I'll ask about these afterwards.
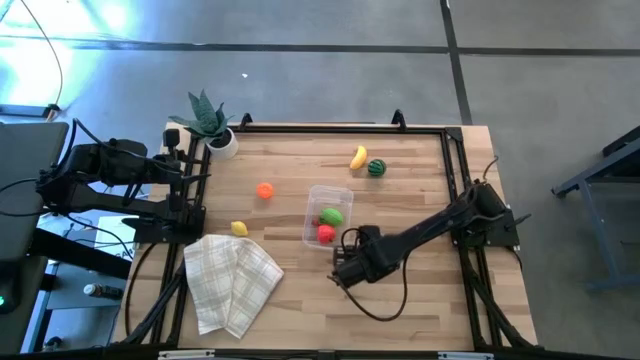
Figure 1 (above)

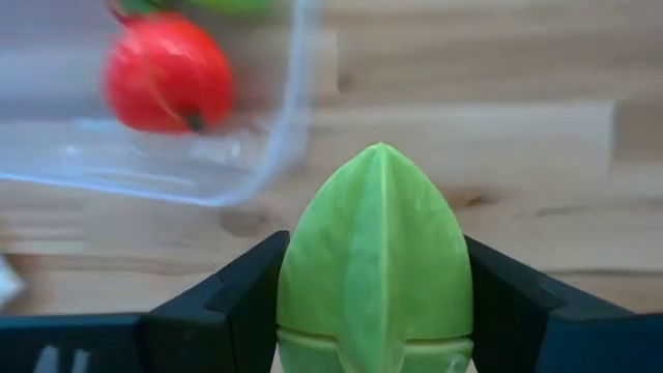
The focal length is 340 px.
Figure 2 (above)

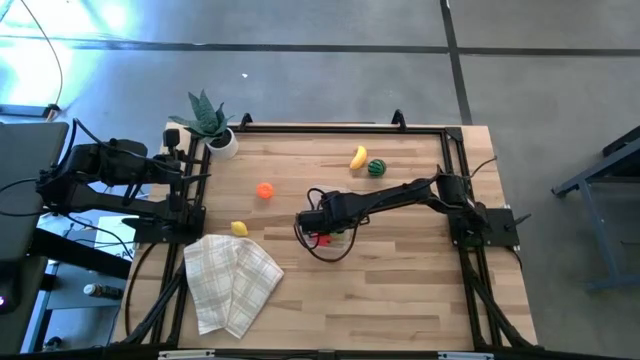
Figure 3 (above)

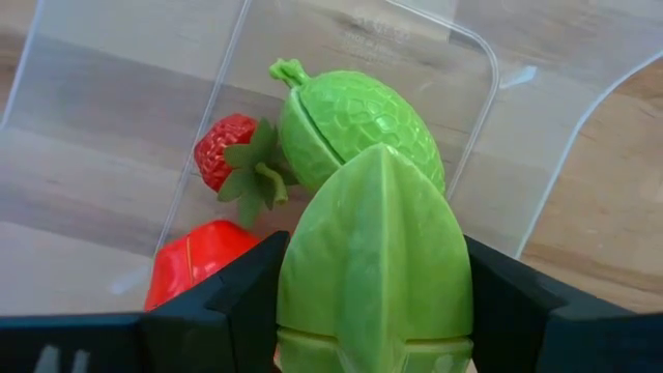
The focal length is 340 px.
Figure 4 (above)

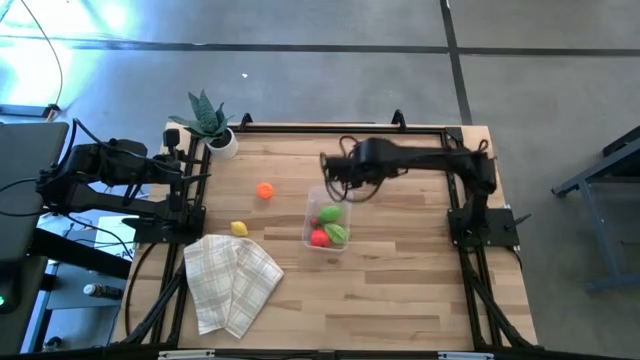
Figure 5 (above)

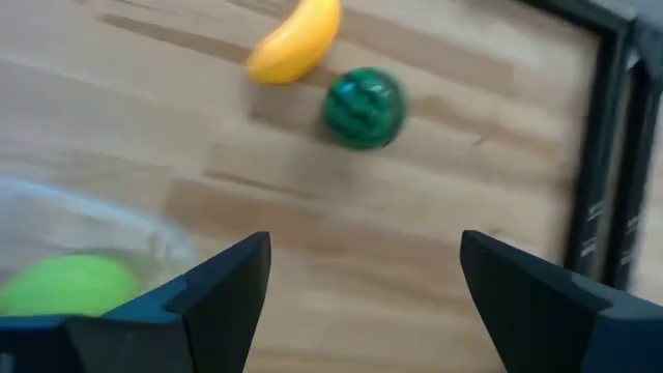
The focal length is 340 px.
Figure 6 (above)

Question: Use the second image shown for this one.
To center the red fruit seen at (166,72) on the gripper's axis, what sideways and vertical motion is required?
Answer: 95 millimeters left and 52 millimeters up to line up with the red fruit seen at (166,72).

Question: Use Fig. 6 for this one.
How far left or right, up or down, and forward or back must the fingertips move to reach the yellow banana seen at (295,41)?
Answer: Move 40 millimeters left, 70 millimeters up and 170 millimeters forward.

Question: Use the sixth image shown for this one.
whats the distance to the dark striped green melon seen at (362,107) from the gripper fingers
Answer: That's about 155 millimeters.

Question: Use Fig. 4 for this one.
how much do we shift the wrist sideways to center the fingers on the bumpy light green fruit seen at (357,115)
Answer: Approximately 3 millimeters left.

